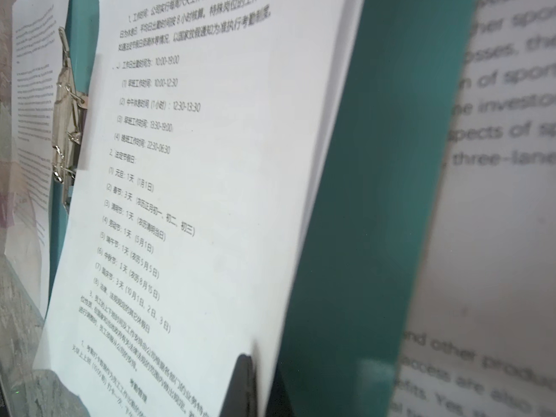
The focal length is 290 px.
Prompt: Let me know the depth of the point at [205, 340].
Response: 110 millimetres.

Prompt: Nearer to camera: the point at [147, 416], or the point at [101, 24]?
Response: The point at [147, 416].

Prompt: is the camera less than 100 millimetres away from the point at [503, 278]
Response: Yes.

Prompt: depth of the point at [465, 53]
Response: 69 millimetres.

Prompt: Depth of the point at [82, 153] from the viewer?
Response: 176 millimetres.

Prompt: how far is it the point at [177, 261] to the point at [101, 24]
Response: 152 millimetres.

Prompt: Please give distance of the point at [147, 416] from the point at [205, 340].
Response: 60 millimetres.

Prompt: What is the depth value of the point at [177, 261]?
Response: 119 millimetres.

